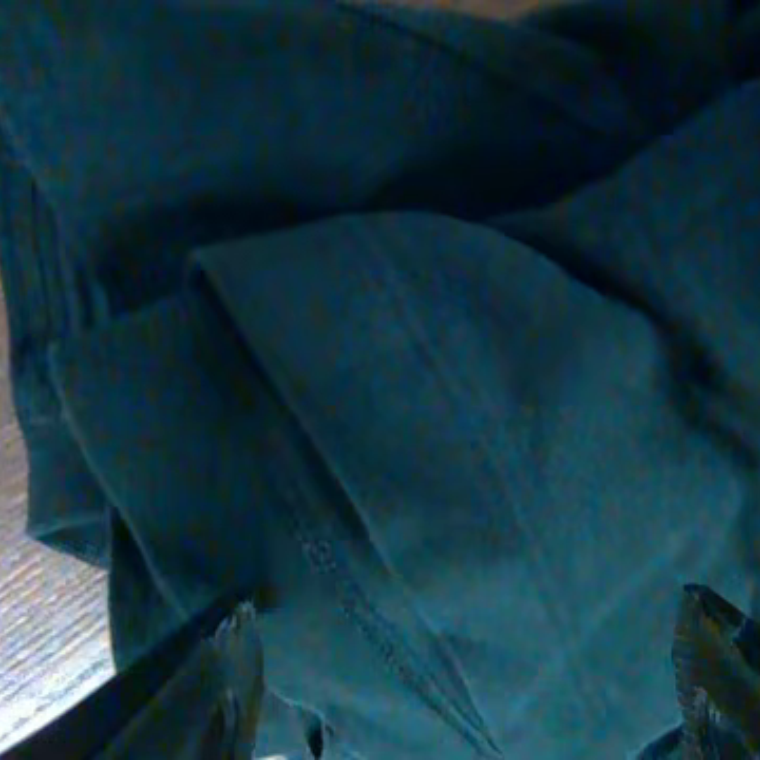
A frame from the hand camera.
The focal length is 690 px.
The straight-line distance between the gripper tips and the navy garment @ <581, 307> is 60 mm.
